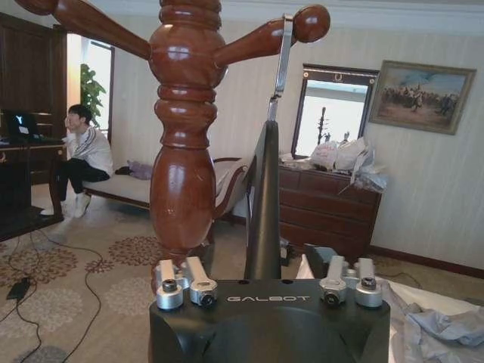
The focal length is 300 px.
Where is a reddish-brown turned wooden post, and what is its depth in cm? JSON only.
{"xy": [187, 53], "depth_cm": 29.6}
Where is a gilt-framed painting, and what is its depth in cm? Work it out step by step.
Location: (417, 96)
Edges: (417, 128), (427, 65)
Span in pixels = √((427 - 417)² + (128 - 65)²) = 64 px
Real span ≈ 60.2 cm
Distance = focal length · real span / span in pixels = 300 · 60.2 / 64 = 282.2 cm
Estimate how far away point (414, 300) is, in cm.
127.0
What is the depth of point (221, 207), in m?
2.864
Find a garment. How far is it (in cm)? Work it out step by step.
Location: (89, 147)
Edges: (85, 161), (100, 131)
Span in pixels = √((100 - 85)² + (161 - 131)²) = 34 px
Real span ≈ 35.2 cm
Distance = focal length · real span / span in pixels = 300 · 35.2 / 34 = 310.6 cm
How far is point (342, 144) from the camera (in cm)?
295.8
